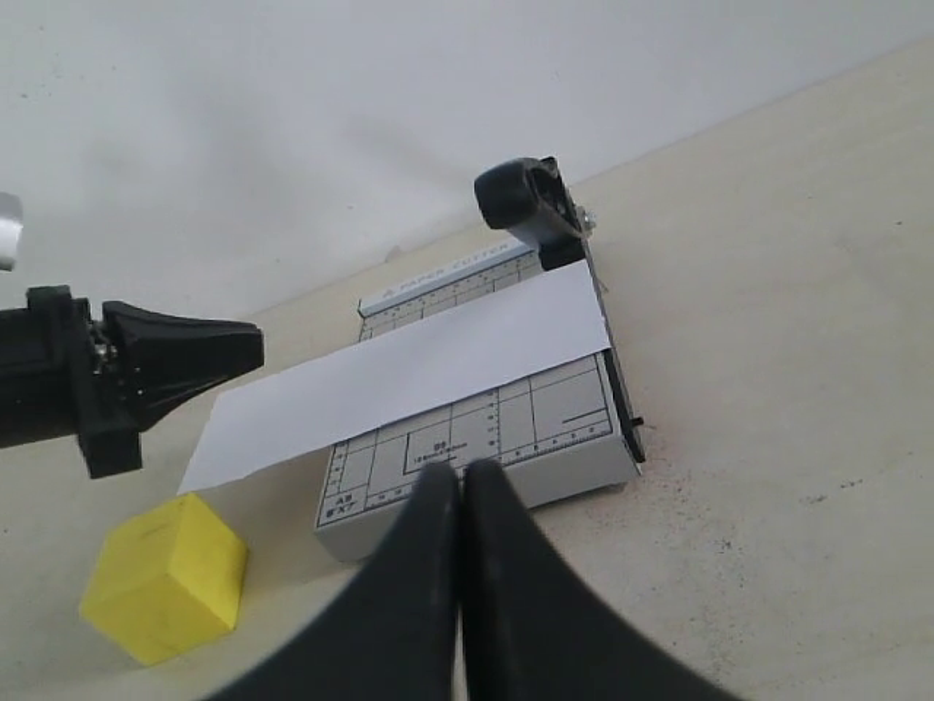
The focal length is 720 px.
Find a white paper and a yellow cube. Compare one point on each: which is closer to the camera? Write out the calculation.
White paper: at (543, 322), depth ≈ 45.0 cm
Yellow cube: at (167, 580), depth ≈ 39.0 cm
Comparison: 39.0 < 45.0
Closer to the camera: yellow cube
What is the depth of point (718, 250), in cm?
49.9
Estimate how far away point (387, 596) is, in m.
0.077
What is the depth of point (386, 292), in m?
0.576
